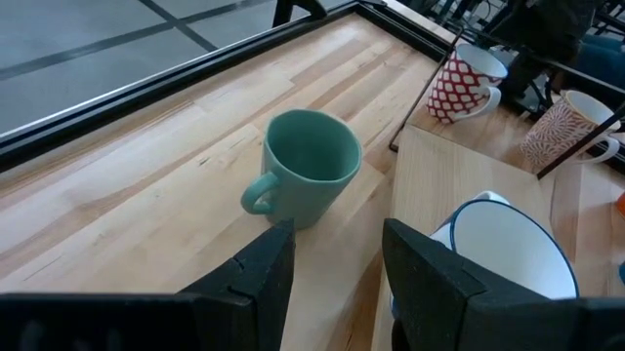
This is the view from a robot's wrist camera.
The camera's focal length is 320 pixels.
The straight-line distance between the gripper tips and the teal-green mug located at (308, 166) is 0.247 metres.
